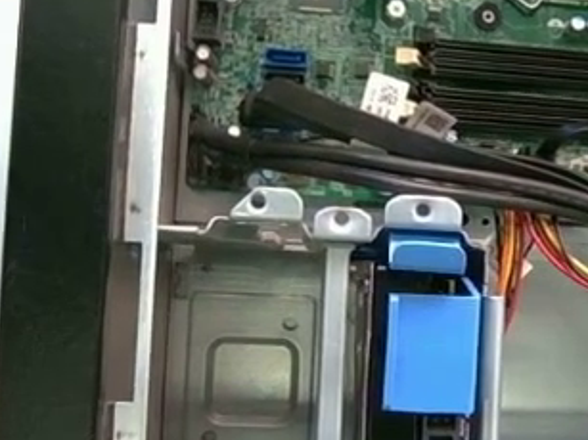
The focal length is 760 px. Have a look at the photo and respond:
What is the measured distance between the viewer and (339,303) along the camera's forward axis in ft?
0.556

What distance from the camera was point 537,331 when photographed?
32.1cm

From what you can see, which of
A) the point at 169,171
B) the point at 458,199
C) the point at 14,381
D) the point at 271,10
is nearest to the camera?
the point at 14,381

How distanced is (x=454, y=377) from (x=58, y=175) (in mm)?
91

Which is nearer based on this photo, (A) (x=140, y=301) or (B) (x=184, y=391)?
(A) (x=140, y=301)

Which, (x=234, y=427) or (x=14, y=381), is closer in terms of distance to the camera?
(x=14, y=381)

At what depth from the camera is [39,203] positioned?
152 mm

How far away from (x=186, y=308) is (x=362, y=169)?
0.382 ft

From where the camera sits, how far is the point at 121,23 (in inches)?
6.12

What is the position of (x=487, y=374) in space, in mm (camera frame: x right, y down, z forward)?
(46, 37, 175)

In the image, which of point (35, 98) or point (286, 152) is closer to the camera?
point (35, 98)

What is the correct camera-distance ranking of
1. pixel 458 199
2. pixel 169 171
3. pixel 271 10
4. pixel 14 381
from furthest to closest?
pixel 271 10, pixel 169 171, pixel 458 199, pixel 14 381

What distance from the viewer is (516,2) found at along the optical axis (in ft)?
1.024

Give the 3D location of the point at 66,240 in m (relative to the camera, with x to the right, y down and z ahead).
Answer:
(-0.042, 0.004, 0.152)

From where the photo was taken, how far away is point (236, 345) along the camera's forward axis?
322mm

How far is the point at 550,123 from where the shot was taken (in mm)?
301

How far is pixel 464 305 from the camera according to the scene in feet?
0.540

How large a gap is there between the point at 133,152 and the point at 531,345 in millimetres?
222

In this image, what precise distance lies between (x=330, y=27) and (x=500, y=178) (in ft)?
0.368

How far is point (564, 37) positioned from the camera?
312 millimetres

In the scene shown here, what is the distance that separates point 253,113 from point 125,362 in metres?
0.137

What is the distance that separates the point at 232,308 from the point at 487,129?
129 millimetres

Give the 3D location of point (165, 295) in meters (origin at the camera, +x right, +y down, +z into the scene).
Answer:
(-0.050, 0.030, 0.313)
